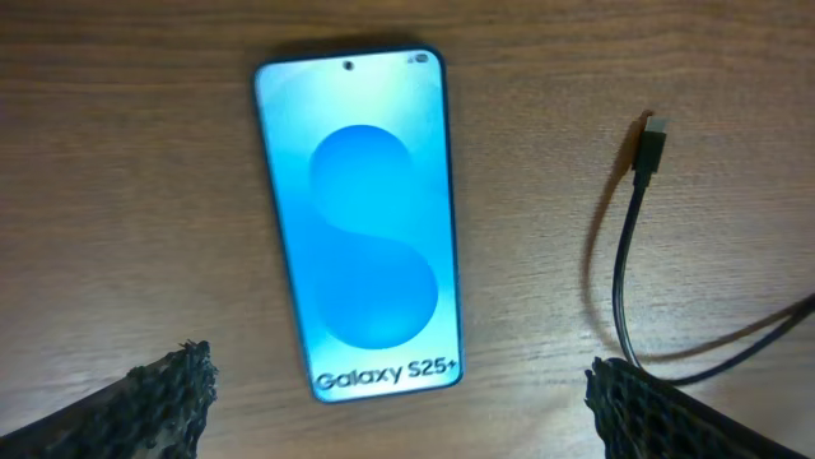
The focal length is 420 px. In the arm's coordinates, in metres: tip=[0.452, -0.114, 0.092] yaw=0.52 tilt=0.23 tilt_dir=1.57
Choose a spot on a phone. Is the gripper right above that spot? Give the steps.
Phone: at (375, 230)
Where the gripper would land: (381, 254)
Offset right in the picture ≈ -0.003 m
Offset up in the picture ≈ 0.011 m
Picture right, in the arm's axes = (cos(yaw), sin(yaw)) = (cos(0.52), sin(0.52)) = (0.868, 0.497)
Picture up, in the arm's axes = (-sin(yaw), cos(yaw)) = (-0.497, 0.868)
Move = offset right × picture right + offset up × picture up = -0.003 × (0.868, 0.497) + 0.011 × (-0.497, 0.868) = (-0.008, 0.008) m
New position = tip + move = (0.452, -0.114) + (-0.008, 0.008) = (0.444, -0.106) m
Distance to move = √((-0.008)² + 0.008²) = 0.011 m
Lined up (within 0.02 m)? 0.011 < 0.02, so yes
